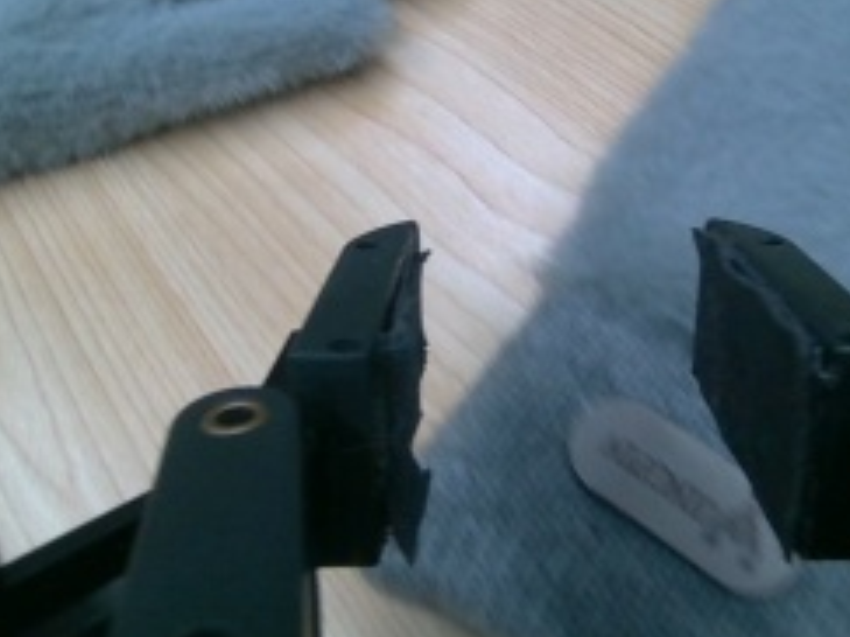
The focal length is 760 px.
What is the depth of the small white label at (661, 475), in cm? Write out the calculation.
Physical size ≈ 4.6 cm
Endpoints: (579, 417), (795, 571)
Apparent size = √((795 − 579)² + (571 − 417)²) = 265 px
Depth = focal length × physical size ÷ apparent size = 760 × 4.6 ÷ 265 = 13.2 cm
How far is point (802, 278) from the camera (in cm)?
8.5
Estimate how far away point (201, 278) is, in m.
0.176
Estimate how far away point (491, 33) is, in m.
0.215
